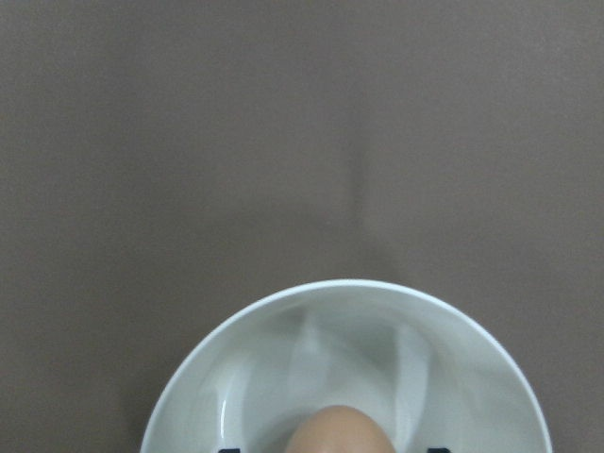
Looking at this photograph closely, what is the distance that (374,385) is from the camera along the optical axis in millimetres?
170

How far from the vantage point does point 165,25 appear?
17.4 cm

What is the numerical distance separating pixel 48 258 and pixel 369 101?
14.0 centimetres

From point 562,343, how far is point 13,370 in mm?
216

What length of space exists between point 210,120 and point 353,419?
12.3cm

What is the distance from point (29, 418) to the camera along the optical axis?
0.552ft

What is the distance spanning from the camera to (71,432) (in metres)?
0.168

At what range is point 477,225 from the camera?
0.175 meters

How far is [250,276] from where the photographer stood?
172mm

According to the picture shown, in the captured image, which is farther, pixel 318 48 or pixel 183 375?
pixel 318 48

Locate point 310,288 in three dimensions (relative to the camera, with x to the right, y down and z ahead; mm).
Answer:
(2, 17, 125)

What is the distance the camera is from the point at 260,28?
175 millimetres

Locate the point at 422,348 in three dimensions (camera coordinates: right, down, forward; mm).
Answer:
(45, 45, 167)

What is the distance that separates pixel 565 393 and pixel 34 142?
0.232m

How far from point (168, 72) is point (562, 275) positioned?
177mm

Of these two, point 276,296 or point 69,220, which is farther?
point 69,220

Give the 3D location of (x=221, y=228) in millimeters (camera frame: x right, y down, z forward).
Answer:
(-32, 0, 173)

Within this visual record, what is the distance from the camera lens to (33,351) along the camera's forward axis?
6.65 inches

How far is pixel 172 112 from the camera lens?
173 mm

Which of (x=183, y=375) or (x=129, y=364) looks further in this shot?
(x=129, y=364)
